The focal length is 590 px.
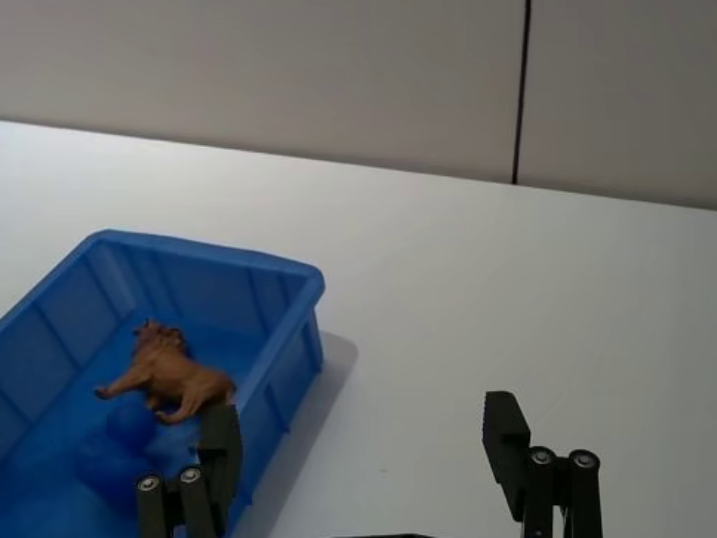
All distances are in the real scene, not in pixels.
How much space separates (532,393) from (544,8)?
27.3 centimetres

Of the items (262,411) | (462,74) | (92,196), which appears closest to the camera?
(262,411)

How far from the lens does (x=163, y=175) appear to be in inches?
23.04

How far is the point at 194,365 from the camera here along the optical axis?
14.15 inches

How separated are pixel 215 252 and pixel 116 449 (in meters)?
0.130

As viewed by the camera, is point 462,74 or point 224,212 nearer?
point 462,74

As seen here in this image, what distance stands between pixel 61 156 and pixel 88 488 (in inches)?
17.05

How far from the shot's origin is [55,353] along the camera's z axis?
0.376 meters

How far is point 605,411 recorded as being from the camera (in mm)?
338

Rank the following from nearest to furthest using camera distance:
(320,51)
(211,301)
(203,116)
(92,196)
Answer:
(211,301)
(320,51)
(92,196)
(203,116)

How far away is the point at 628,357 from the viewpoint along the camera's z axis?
36.5 cm

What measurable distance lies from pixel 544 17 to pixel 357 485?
0.347m

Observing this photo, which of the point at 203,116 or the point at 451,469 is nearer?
the point at 451,469

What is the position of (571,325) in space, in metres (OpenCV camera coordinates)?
(0.141, 0.037, 0.390)

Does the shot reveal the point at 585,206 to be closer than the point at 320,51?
Yes

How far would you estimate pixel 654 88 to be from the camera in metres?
0.427

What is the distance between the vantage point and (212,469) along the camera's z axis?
152 mm

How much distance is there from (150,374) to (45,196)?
0.327 m

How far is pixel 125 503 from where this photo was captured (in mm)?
308

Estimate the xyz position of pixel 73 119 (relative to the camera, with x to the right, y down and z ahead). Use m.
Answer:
(-0.342, -0.180, 0.689)

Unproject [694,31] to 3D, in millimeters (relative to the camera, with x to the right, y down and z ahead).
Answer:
(225, -159, 394)

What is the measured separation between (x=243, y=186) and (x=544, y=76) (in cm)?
28.3

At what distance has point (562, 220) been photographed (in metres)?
0.470
